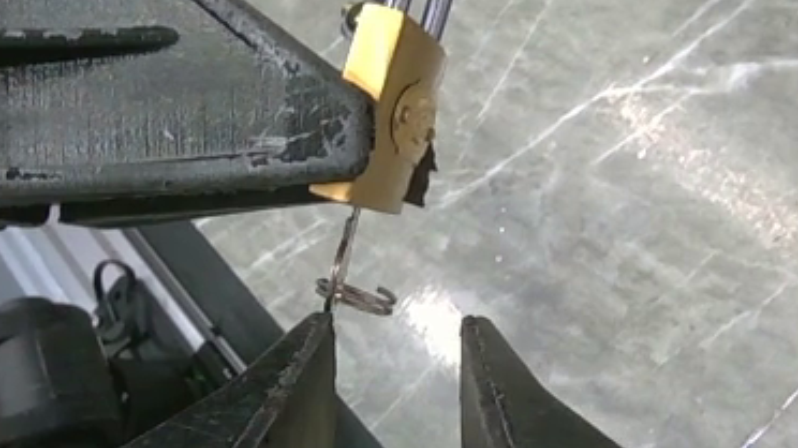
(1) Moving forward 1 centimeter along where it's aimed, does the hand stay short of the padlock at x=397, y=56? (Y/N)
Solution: Y.
